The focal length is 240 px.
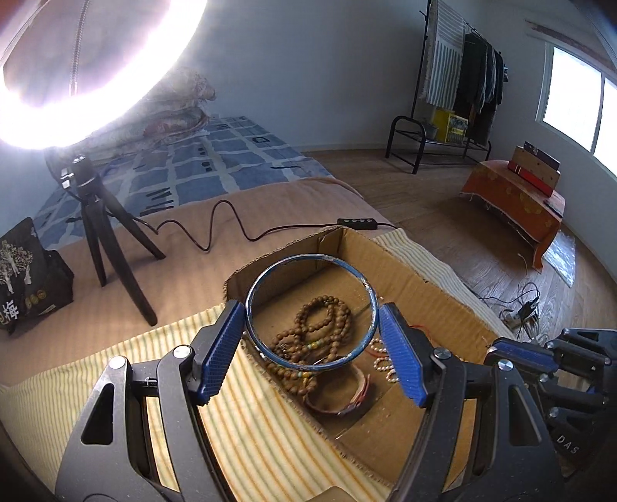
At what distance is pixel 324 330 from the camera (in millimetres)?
234

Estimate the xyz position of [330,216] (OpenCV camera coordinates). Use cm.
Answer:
(3.9, -5.1, 42.8)

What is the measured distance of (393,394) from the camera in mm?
186

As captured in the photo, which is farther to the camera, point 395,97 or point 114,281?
point 395,97

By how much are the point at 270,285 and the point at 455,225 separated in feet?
3.853

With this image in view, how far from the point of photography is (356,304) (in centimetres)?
26.9

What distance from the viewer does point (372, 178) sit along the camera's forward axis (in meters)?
1.426

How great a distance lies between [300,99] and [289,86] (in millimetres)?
131

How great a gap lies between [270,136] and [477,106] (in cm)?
180.4

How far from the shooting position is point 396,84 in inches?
63.68

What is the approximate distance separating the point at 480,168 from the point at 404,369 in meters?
1.594

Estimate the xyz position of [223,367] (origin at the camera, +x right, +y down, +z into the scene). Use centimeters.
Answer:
(-3.3, 4.8, 7.9)

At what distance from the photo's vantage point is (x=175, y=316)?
243mm

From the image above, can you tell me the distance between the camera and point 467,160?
2.303 meters

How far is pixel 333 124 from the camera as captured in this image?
1657 millimetres

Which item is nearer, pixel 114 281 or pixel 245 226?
pixel 114 281
